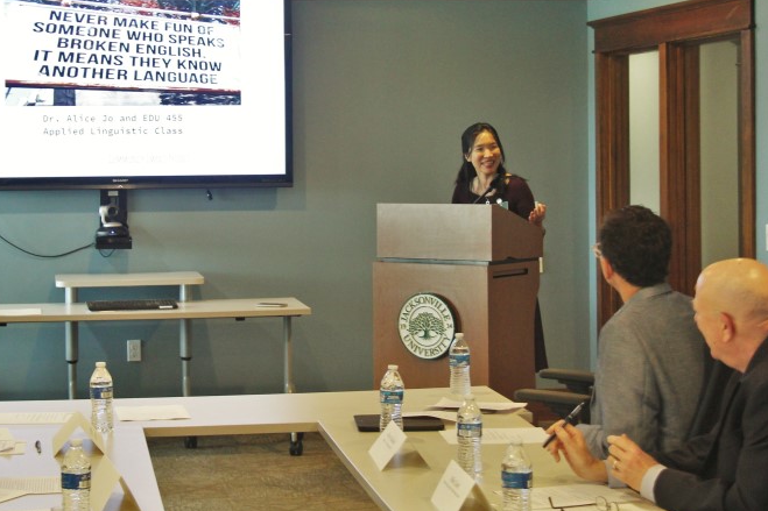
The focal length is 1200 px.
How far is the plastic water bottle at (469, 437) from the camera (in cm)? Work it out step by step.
Edge pixels: (471, 393), (471, 477)
Actual size ≈ 19.6 cm
Size in pixels = 477 − 393 = 84 px
Distance = focal length × actual size ÷ size in pixels = 1200 × 19.6 ÷ 84 = 280.0 cm
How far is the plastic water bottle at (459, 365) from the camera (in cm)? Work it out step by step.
Edge pixels: (459, 332), (459, 398)
Actual size ≈ 20.8 cm
Size in pixels = 398 − 332 = 66 px
Distance = focal length × actual size ÷ size in pixels = 1200 × 20.8 ÷ 66 = 378.2 cm
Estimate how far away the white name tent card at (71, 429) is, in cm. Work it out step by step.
Edge pixels: (51, 443), (104, 443)
Actual size ≈ 13.2 cm
Size in pixels = 104 − 51 = 53 px
Distance = focal length × actual size ÷ size in pixels = 1200 × 13.2 ÷ 53 = 298.9 cm
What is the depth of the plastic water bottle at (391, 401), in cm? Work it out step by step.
Edge pixels: (392, 364), (391, 423)
Actual size ≈ 16.4 cm
Size in pixels = √((392 − 391)² + (423 − 364)²) = 59 px
Distance = focal length × actual size ÷ size in pixels = 1200 × 16.4 ÷ 59 = 333.6 cm
